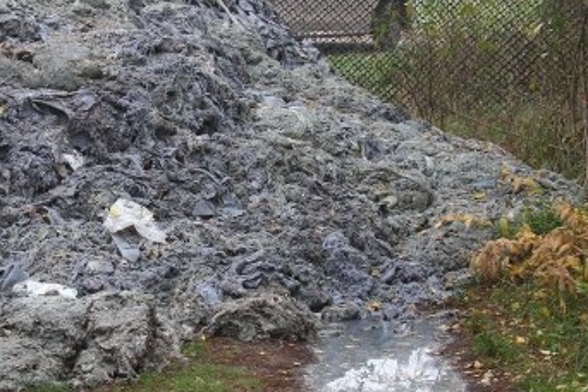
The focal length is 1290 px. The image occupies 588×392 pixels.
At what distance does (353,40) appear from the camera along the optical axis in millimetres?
14372

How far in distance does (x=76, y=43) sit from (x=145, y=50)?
511 millimetres

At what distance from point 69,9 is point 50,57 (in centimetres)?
101

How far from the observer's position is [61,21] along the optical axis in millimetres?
9681

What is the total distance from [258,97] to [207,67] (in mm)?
571

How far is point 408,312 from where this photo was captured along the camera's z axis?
296 inches

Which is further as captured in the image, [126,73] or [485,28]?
[485,28]

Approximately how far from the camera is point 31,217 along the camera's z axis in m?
7.72

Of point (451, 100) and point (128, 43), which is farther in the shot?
point (451, 100)

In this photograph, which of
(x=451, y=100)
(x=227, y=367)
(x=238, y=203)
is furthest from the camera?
(x=451, y=100)

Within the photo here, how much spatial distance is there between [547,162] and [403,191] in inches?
69.8

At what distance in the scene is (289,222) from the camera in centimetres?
815

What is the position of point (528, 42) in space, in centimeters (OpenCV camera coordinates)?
(208, -138, 1189)

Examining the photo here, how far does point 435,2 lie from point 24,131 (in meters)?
5.18

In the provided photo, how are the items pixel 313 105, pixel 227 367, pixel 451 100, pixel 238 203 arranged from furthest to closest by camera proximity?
pixel 451 100 → pixel 313 105 → pixel 238 203 → pixel 227 367

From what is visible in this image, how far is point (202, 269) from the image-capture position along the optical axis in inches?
295

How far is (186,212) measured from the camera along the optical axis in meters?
8.13

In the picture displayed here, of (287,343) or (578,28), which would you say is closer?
(287,343)

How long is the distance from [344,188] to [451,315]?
1629 millimetres

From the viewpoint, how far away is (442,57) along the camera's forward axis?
1206cm

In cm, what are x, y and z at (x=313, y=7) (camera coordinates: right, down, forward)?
(22, -219, 1515)

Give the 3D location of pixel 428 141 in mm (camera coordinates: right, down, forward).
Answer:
(1010, -412, 10002)

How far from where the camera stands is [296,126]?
9353 mm
